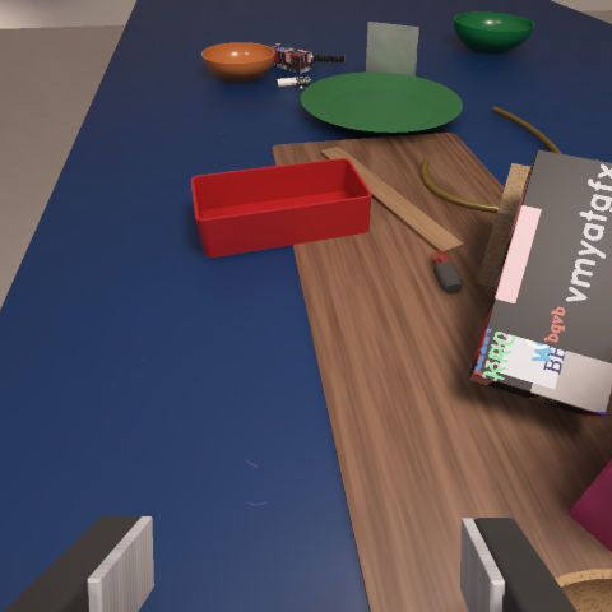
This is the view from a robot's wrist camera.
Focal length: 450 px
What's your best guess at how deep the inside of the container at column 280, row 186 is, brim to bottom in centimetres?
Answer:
3 cm.
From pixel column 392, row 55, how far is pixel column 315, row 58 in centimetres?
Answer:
14 cm.
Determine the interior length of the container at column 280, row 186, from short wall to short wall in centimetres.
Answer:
13 cm.
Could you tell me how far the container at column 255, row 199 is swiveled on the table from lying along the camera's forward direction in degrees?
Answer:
79 degrees.
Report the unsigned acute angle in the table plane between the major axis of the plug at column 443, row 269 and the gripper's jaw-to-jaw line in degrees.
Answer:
81 degrees.
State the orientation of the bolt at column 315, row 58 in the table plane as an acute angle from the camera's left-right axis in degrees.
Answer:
7 degrees.
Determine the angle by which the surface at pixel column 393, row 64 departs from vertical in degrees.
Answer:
0 degrees.
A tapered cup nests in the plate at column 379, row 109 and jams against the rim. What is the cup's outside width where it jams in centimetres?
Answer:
19 cm.
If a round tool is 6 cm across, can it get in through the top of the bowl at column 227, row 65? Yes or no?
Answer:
Yes.
